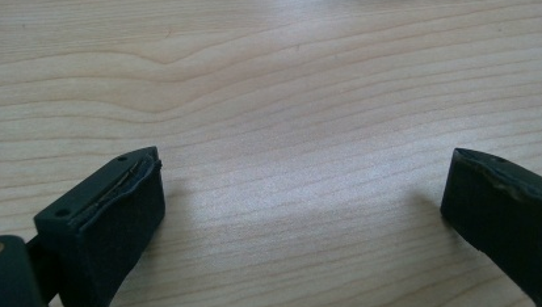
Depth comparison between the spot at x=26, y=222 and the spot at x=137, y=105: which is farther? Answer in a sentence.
My answer is the spot at x=137, y=105.
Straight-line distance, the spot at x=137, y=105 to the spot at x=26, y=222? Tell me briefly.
Straight line: 6 centimeters.
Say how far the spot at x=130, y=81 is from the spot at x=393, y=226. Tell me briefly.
Somewhere around 14 centimeters.
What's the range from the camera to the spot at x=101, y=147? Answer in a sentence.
It's roughly 13 centimeters from the lens.
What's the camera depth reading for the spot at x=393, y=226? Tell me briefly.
About 11 centimeters.
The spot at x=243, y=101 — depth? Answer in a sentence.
I'd estimate 14 centimeters.
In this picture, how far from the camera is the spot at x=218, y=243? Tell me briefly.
Roughly 11 centimeters.
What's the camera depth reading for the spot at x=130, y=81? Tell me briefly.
Somewhere near 14 centimeters.
